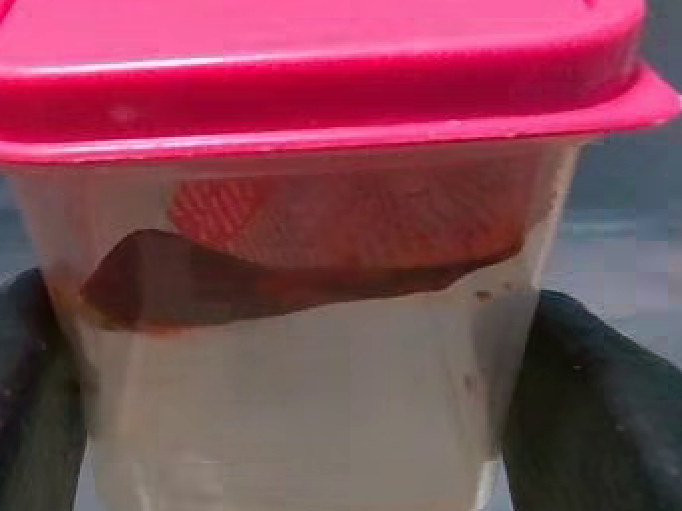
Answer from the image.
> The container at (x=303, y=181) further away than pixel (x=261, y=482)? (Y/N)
N
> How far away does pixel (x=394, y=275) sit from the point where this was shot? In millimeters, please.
80 millimeters
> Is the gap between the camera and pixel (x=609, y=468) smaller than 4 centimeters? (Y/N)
N
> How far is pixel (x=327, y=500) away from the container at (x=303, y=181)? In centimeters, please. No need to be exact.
5 centimeters
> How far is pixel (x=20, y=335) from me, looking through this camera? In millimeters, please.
76 millimeters
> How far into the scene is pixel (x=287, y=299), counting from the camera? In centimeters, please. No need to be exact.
8 centimeters
